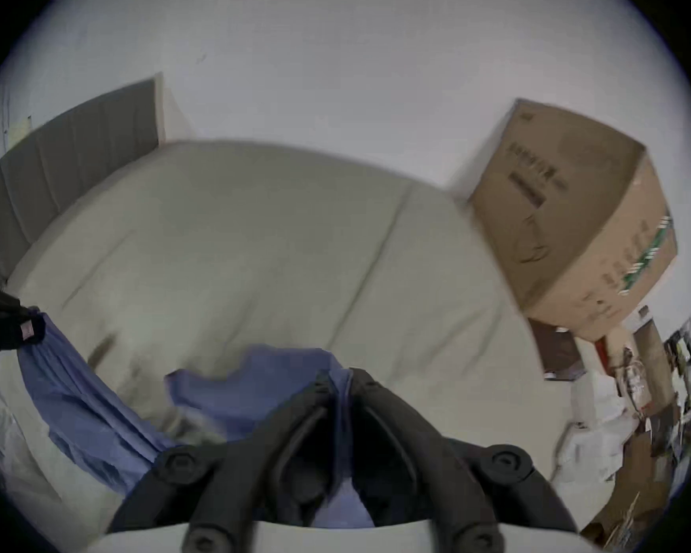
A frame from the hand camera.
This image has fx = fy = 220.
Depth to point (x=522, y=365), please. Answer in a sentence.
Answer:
Point (x=522, y=365) has a depth from the camera of 13.1 inches.
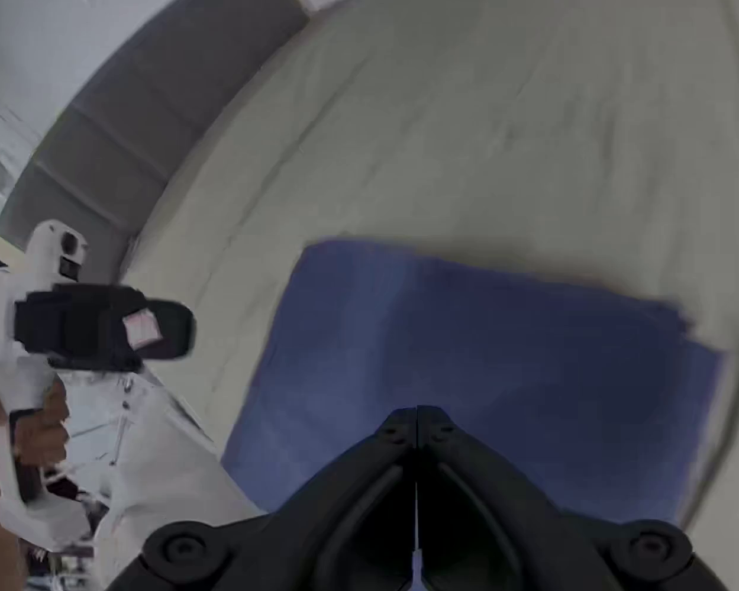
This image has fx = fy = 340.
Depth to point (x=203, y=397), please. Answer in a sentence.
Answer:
Point (x=203, y=397) has a depth from the camera of 11.8 inches.
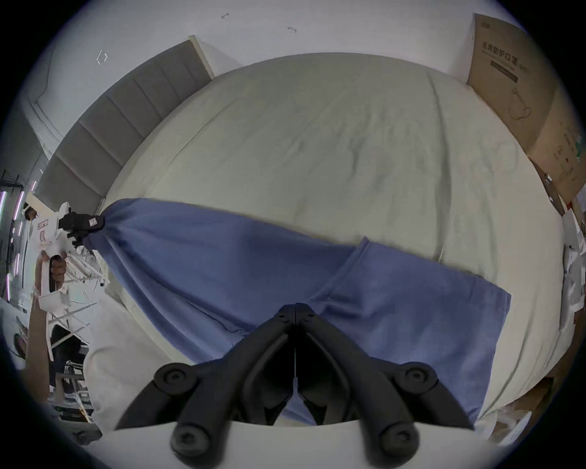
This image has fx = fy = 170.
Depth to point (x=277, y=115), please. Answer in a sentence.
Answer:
Point (x=277, y=115) has a depth from the camera of 10.6 inches.
